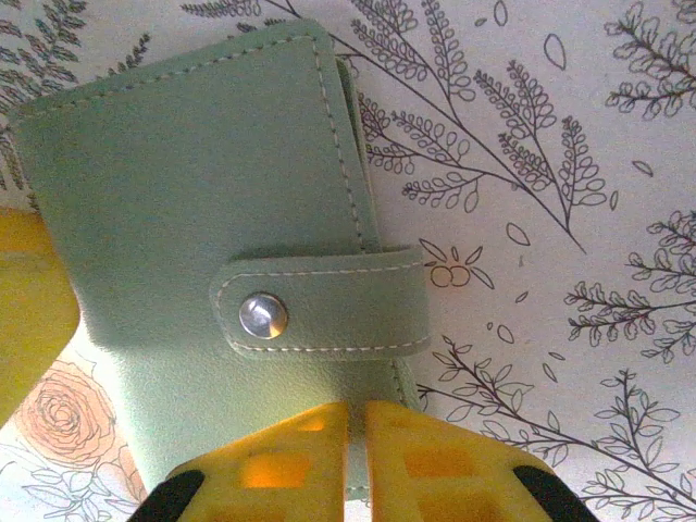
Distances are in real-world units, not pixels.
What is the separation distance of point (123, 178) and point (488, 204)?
7.7 cm

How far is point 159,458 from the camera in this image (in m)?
0.103

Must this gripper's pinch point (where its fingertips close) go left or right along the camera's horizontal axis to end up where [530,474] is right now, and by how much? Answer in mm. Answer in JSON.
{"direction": "right", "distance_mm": 25}

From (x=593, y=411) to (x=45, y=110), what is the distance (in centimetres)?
13.7

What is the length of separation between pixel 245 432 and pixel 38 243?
2.64 inches

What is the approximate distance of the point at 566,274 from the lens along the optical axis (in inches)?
3.67

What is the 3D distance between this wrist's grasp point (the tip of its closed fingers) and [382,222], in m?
0.045

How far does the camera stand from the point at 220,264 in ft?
0.284

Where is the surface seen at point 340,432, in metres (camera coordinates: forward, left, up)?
(0.076, 0.002, -0.031)

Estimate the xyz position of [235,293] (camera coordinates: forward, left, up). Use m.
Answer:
(0.083, 0.023, -0.006)

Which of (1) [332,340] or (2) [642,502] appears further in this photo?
(2) [642,502]

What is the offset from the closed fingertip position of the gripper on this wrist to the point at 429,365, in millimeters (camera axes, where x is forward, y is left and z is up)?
(11, -18, 10)

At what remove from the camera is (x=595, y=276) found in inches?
3.63

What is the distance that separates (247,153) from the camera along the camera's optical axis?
0.082 meters

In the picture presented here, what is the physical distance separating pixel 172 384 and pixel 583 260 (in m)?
0.096

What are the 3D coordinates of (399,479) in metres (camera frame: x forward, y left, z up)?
(0.061, -0.007, -0.032)

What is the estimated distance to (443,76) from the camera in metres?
0.087

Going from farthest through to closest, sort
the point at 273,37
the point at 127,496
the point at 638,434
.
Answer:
1. the point at 127,496
2. the point at 638,434
3. the point at 273,37

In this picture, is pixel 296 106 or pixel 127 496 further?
pixel 127 496

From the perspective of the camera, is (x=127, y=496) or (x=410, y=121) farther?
(x=127, y=496)

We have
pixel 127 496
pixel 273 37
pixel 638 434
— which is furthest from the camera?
pixel 127 496

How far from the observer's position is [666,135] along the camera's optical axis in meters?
0.083

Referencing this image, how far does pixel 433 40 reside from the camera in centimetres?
8.6

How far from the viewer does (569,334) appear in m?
0.096

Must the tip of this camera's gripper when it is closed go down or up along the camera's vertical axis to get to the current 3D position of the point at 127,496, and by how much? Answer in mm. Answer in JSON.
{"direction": "down", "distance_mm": 39}
